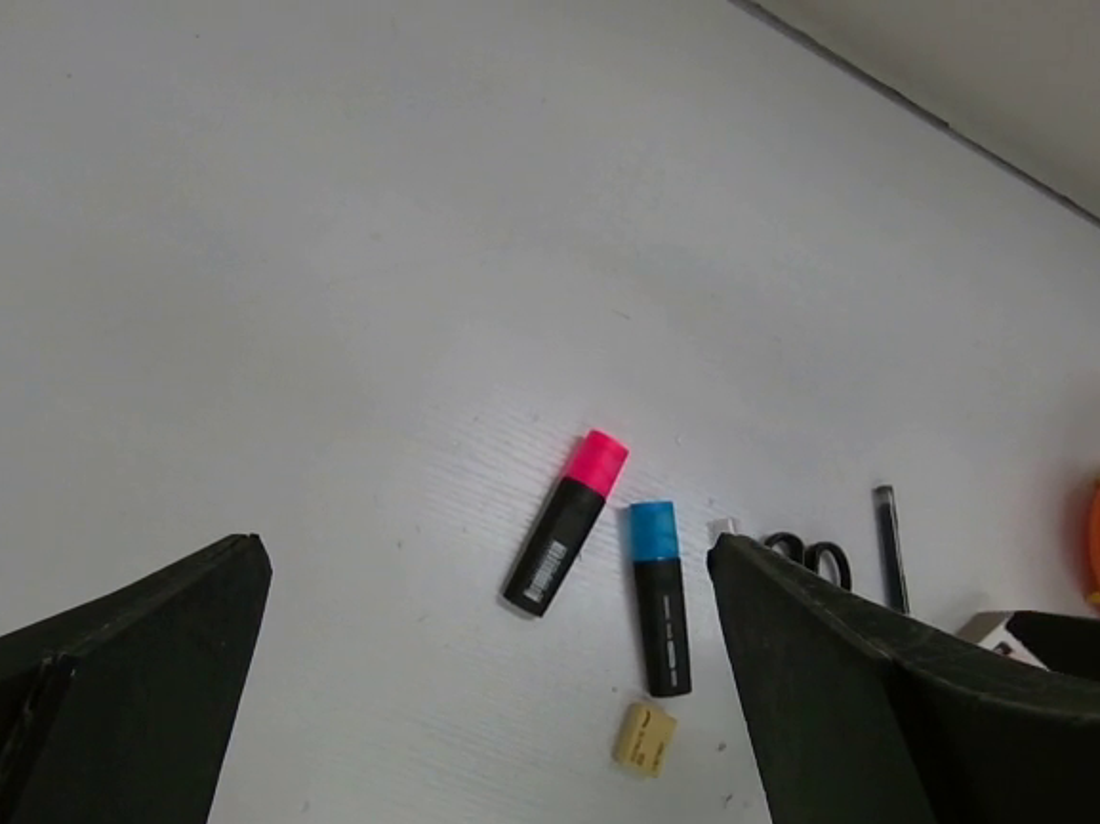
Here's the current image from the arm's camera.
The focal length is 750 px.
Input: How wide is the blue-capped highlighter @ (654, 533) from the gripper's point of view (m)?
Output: 0.025 meters
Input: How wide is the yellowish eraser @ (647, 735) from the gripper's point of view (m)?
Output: 0.024 meters
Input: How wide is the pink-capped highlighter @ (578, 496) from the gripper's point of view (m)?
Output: 0.026 meters
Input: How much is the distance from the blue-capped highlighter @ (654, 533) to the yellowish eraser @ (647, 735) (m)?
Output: 0.105 meters
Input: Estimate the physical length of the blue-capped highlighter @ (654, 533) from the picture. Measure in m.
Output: 0.103 meters
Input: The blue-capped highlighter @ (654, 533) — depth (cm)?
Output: 40.4 centimeters
